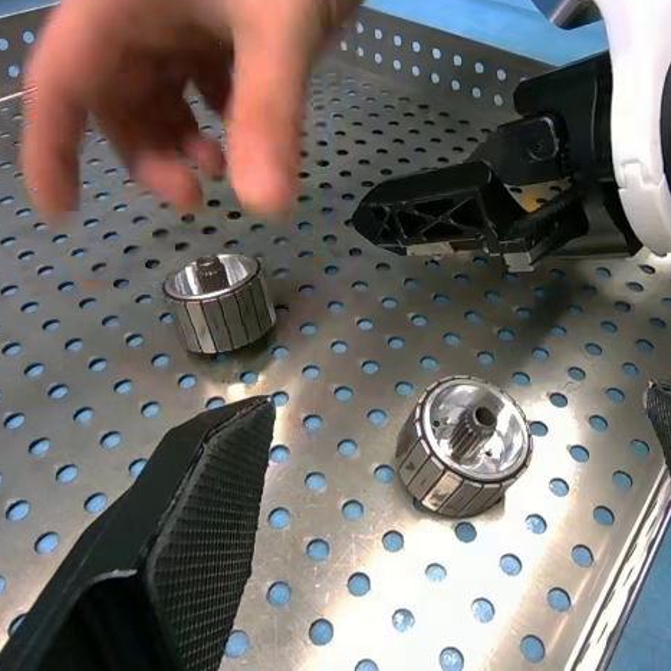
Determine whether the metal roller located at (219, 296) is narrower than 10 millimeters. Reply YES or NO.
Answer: NO
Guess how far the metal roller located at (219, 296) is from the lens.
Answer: 7.3 inches
